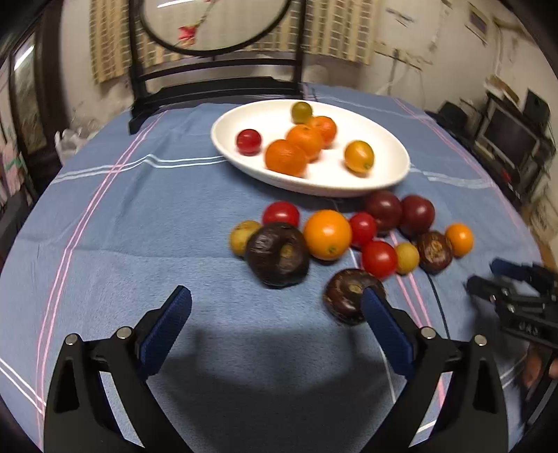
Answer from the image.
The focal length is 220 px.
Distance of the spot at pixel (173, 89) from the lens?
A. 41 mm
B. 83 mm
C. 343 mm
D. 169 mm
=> C
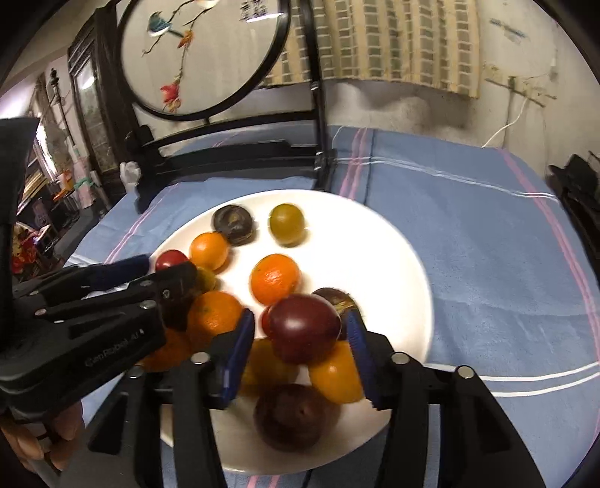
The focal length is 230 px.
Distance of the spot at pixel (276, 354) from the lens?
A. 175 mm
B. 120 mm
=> B
